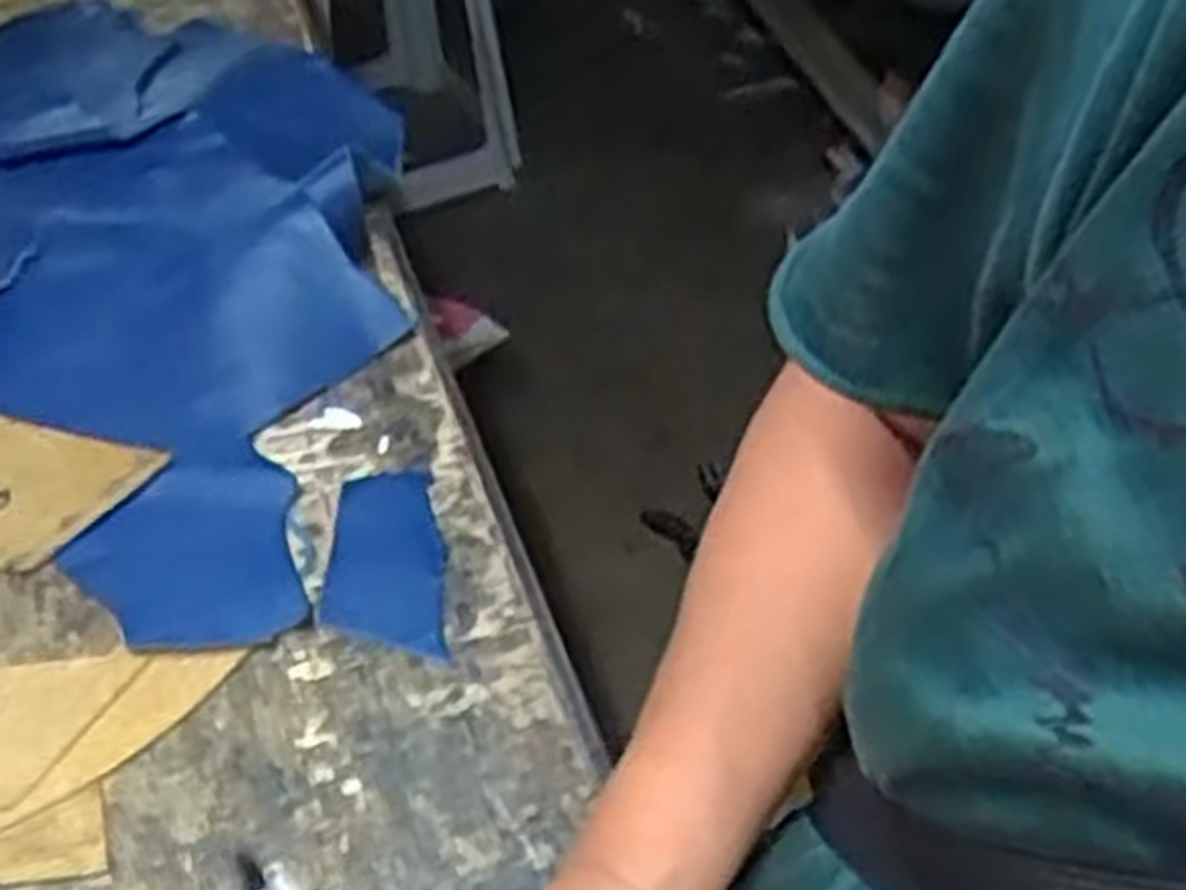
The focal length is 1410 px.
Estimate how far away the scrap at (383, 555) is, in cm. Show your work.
Edge pixels: (408, 471), (408, 653)
Physical size ≈ 7.1 cm
Size in pixels = 653 - 471 = 182 px
Depth = focal length * physical size / size in pixels = 1410 * 7.1 / 182 = 55.0 cm
